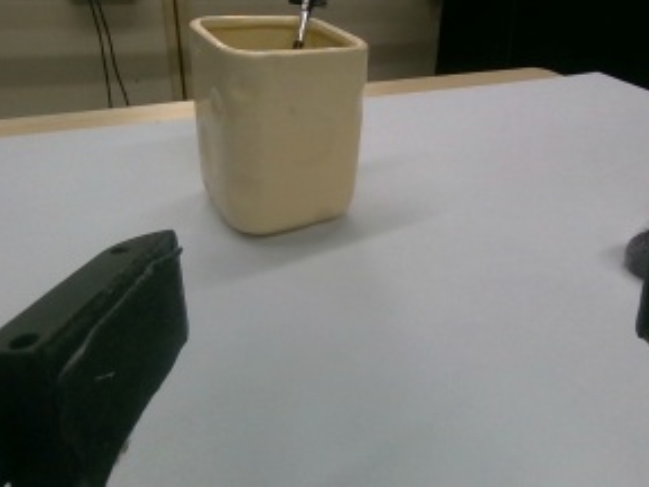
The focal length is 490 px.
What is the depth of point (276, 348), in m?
0.220
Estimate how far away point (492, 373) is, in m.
0.219
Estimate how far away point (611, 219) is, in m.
0.348
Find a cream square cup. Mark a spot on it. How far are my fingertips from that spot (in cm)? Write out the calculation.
Where the fingertips would meet: pixel (405, 249), depth ≈ 11.4 cm
Cream square cup: pixel (278, 93), depth ≈ 24.1 cm
Ahead = object depth − fingertip depth = 24.1 − 11.4 = 12.7 cm
Right of the fingertips ≈ -5.2 cm
Down from the fingertips ≈ -6.8 cm
Total distance = √(ahead² + right² + down²) = √(12.7² + (-5.2)² + (-6.8)²) = 15.3 cm
